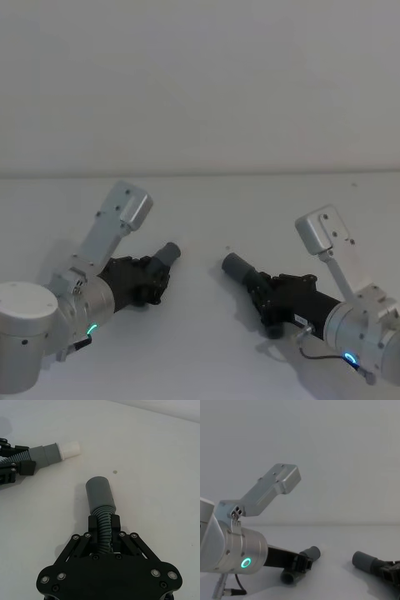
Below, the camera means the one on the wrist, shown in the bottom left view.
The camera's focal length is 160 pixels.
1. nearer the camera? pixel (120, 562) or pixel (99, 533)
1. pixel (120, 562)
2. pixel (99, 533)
1. pixel (120, 562)
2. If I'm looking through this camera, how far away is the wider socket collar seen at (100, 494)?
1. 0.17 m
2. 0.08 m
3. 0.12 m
1. 0.17 m
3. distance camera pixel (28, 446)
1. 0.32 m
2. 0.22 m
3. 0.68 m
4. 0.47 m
2. 0.22 m
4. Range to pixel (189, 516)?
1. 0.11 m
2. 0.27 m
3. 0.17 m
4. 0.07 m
3. 0.17 m
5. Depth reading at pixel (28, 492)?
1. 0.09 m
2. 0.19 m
2. 0.19 m
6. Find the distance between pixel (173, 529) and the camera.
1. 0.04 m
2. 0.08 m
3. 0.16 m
3. 0.16 m
